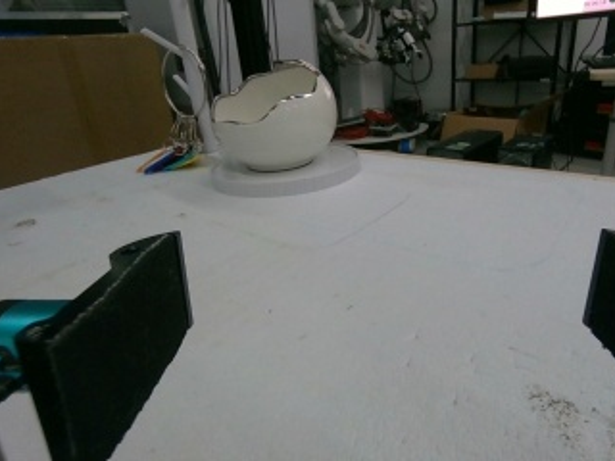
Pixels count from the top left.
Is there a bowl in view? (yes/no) Yes
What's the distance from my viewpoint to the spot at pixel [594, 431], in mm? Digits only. 140
